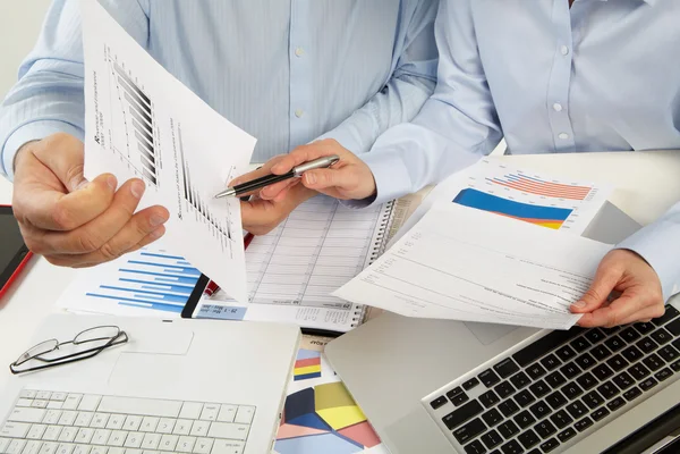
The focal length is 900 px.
In camera coordinates, the eyeglasses has a depth of 0.853 m.
